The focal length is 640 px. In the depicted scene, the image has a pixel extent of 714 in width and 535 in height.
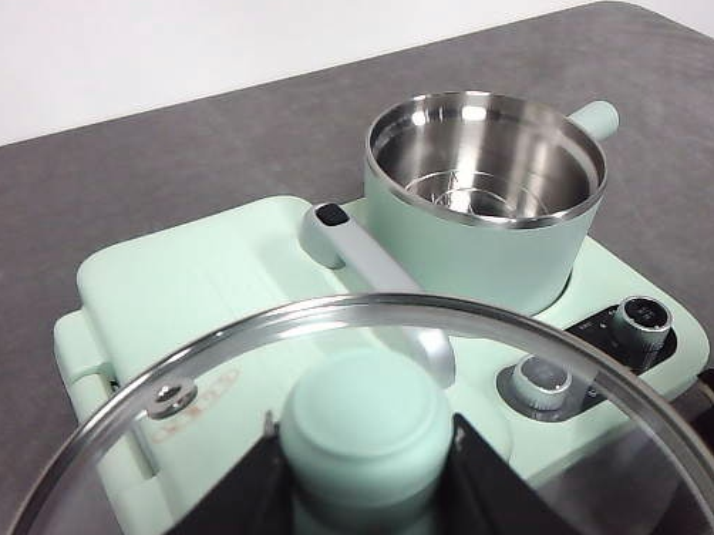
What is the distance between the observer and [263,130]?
2.295 ft

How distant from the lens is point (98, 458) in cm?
16.0

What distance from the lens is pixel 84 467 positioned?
157 mm

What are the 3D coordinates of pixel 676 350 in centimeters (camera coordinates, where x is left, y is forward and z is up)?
(-20.4, 41.1, -5.3)

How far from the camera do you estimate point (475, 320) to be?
7.36 inches

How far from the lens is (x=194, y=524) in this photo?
8.4cm

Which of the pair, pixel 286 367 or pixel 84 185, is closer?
pixel 286 367

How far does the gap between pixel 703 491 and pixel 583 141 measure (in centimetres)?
34.6

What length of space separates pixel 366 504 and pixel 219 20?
69.4 centimetres

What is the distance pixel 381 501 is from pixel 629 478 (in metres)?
0.09

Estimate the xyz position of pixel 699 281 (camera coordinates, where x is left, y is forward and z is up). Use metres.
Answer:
(-0.290, 0.546, -0.012)

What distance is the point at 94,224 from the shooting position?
1.873ft

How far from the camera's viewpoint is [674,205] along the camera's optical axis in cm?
62.5

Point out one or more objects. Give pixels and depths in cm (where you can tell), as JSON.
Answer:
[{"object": "small steamer", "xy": [487, 201], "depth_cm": 48.8}, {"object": "glass lid", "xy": [187, 511]}]

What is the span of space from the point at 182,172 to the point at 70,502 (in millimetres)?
515

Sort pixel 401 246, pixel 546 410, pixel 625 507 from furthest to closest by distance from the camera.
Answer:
1. pixel 401 246
2. pixel 546 410
3. pixel 625 507

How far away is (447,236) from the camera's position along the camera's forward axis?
0.38 meters

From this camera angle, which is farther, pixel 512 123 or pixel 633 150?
pixel 633 150
